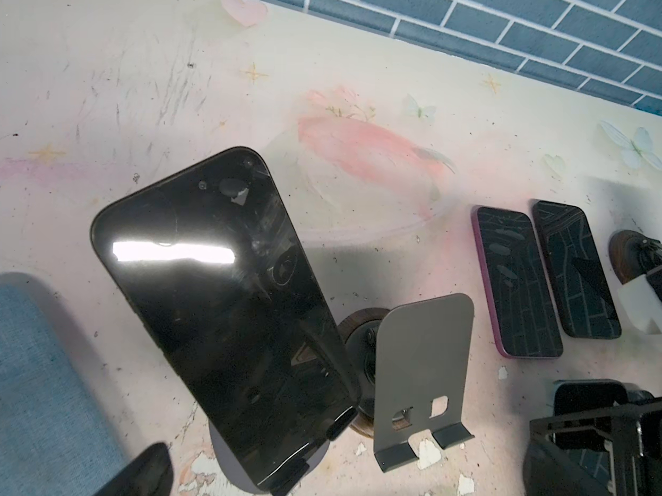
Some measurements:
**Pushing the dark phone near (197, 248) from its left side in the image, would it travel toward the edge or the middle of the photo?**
the middle

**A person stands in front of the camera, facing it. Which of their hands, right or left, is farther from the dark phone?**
left

